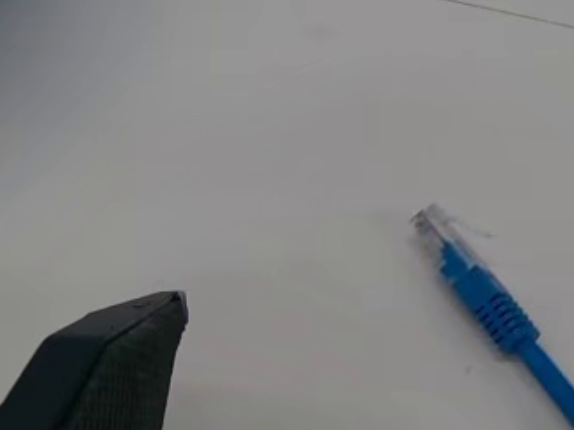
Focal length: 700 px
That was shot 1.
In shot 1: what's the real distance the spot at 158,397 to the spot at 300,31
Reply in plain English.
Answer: About 0.182 meters, straight-line.
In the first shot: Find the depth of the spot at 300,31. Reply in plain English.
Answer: The depth is 0.249 meters.
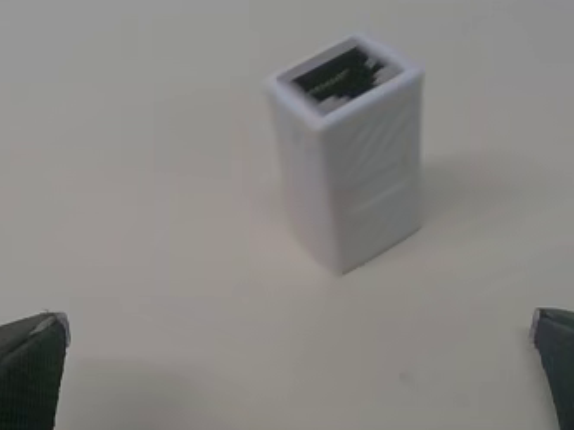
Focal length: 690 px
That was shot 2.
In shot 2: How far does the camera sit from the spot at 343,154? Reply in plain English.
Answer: It's 0.107 meters away.
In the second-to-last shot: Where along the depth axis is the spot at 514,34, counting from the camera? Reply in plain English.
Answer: I'd estimate 0.265 meters.
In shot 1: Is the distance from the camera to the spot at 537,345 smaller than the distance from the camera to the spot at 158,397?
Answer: no
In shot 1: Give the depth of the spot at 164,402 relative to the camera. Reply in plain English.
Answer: Roughly 0.094 meters from the viewpoint.
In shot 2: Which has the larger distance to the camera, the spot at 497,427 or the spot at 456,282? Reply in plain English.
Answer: The farther one is the spot at 456,282.
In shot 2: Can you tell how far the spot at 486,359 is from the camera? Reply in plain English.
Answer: It's about 0.111 meters away.
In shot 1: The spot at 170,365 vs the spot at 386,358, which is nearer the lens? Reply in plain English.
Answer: The spot at 170,365, I think.
